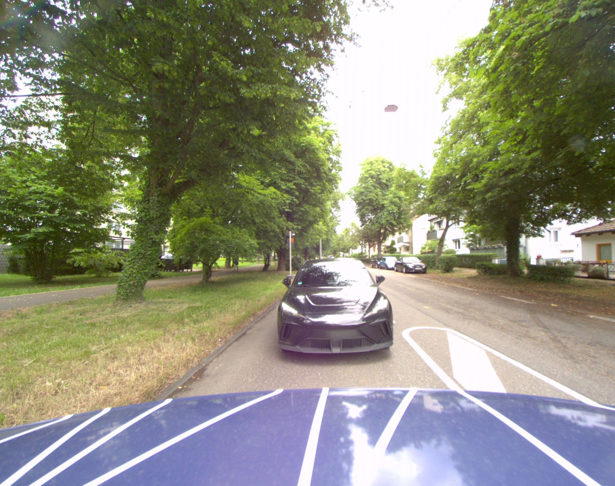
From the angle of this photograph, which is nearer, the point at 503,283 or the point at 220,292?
the point at 220,292

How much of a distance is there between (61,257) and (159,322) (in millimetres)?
13025

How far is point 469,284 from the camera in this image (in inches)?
509

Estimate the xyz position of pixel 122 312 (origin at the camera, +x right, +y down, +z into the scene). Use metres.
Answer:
(-4.41, 1.68, 6.56)

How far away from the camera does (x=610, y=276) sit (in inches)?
523

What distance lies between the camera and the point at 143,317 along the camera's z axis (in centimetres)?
631

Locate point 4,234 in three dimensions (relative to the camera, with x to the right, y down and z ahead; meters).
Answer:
(-13.54, -0.33, 12.88)

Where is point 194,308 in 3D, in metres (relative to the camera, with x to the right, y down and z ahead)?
(-3.15, 1.85, 7.56)

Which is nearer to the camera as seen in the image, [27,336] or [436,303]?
[27,336]

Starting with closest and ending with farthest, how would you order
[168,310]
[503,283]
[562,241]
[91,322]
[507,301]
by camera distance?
[91,322], [168,310], [507,301], [503,283], [562,241]

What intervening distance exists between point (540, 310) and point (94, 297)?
14.6m

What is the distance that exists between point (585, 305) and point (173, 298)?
13.4 m

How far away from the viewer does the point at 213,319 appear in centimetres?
621

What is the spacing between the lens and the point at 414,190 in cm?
1421

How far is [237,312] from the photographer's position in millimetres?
7132

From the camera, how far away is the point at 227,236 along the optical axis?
11514 millimetres

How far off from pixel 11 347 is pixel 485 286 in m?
15.6

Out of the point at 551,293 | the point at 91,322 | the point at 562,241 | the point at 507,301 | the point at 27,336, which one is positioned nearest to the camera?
the point at 27,336

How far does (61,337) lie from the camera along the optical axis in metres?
4.81

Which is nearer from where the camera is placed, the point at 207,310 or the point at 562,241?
the point at 207,310

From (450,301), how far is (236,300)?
7.34 m

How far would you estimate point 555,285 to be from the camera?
33.8 ft

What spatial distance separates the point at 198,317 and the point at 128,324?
1.35m
